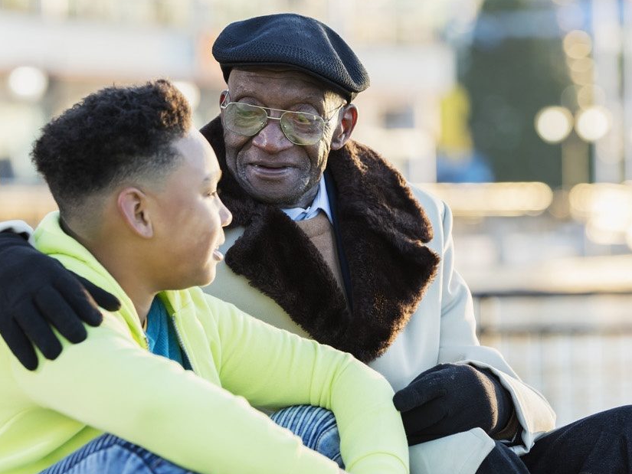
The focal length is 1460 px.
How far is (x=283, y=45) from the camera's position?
349 centimetres

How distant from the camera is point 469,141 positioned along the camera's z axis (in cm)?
5434

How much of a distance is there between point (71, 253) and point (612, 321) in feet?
55.8

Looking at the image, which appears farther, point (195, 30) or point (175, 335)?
point (195, 30)

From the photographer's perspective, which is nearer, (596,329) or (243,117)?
(243,117)

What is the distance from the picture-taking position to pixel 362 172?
3.74 metres

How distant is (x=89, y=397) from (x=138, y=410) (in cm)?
10

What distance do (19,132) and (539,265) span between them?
1411 cm

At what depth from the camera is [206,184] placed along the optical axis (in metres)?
2.72

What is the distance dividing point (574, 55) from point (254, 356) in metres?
52.2

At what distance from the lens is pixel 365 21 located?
135ft

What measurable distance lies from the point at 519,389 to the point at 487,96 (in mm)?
51090

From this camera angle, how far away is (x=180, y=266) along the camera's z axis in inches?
107

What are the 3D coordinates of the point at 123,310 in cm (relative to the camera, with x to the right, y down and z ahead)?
(-35, 14, 268)

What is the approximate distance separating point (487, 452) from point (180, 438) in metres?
0.78

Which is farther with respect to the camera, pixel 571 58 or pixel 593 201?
pixel 571 58

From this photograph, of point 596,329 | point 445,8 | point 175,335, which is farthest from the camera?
point 445,8

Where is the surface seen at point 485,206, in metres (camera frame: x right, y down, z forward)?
(3.30, -0.60, 28.55)

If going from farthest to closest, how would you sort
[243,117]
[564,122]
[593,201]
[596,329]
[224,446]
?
[564,122]
[593,201]
[596,329]
[243,117]
[224,446]

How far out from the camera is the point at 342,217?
12.0 ft

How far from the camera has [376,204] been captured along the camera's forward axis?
3671mm

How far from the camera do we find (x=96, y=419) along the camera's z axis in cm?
245

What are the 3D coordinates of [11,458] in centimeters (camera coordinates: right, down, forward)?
(-54, 39, 258)
